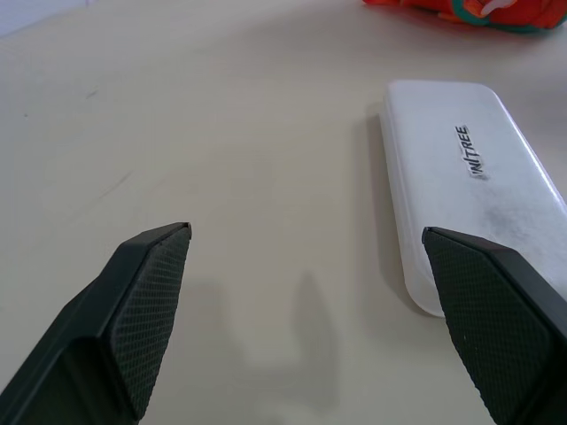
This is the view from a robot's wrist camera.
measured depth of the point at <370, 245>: 7.0 inches
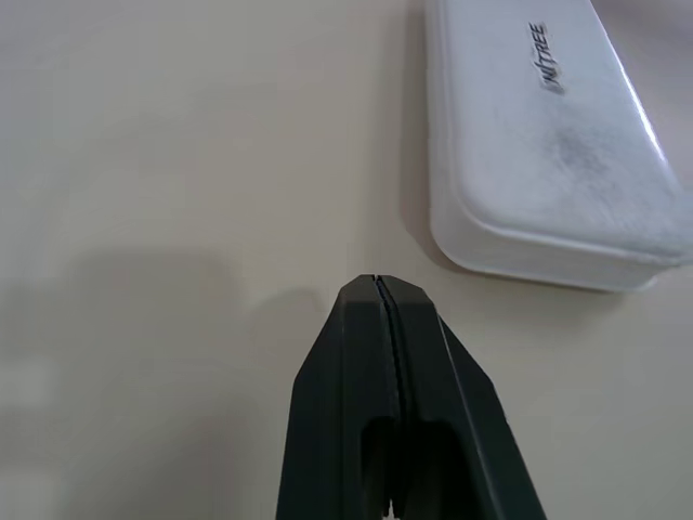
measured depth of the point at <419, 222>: 5.7 inches
